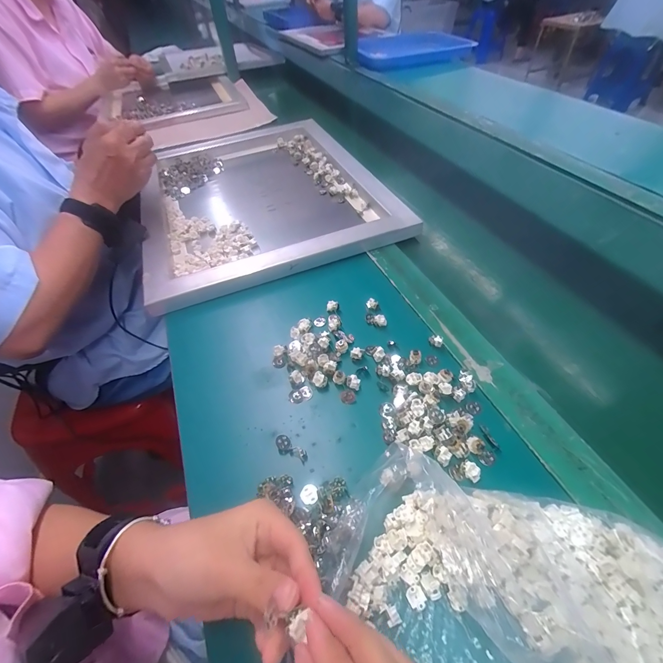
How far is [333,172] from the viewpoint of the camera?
666 millimetres

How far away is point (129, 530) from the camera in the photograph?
0.775 ft

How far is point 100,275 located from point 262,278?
0.263 meters

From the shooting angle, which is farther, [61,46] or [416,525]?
[61,46]

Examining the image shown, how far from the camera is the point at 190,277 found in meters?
0.464

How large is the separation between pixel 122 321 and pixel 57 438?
0.283 meters

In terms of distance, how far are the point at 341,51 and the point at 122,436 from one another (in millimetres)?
1586

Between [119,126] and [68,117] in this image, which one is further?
[68,117]

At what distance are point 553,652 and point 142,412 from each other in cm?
71.7

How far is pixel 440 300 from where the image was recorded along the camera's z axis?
1.452 feet

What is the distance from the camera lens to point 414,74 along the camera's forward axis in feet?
4.057

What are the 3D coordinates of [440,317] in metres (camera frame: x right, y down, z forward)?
(0.139, -0.018, 0.425)

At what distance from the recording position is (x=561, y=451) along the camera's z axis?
306 millimetres

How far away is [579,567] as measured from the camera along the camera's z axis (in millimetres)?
243

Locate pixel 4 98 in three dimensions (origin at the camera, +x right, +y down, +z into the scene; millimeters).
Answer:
(-466, -333, 474)

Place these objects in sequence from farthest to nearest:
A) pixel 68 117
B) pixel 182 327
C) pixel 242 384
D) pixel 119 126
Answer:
pixel 68 117
pixel 119 126
pixel 182 327
pixel 242 384

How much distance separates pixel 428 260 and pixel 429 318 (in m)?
0.125

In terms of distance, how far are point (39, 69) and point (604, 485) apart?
71.65 inches

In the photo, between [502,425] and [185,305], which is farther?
[185,305]

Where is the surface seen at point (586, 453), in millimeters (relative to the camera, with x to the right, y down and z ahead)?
(231, 111, 302)

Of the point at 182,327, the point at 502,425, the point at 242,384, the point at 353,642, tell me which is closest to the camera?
the point at 353,642

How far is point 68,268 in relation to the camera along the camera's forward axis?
0.435 m

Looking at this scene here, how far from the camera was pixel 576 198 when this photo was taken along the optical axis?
52.9 cm
